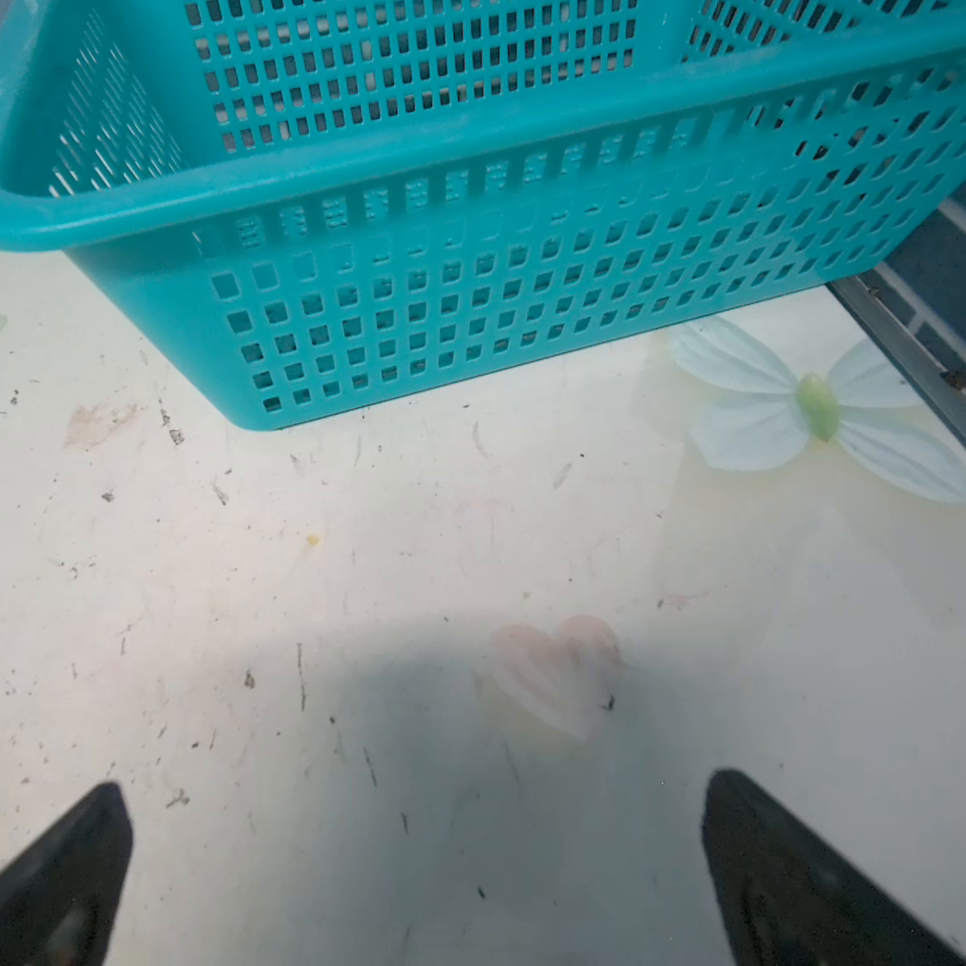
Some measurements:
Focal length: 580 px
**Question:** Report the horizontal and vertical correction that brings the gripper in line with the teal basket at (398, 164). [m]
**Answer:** 0.002 m to the left, 0.086 m up

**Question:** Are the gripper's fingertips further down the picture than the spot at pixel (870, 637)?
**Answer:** yes

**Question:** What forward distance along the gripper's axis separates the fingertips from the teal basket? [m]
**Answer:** 0.079 m

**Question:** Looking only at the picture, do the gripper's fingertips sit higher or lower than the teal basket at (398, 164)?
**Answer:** lower

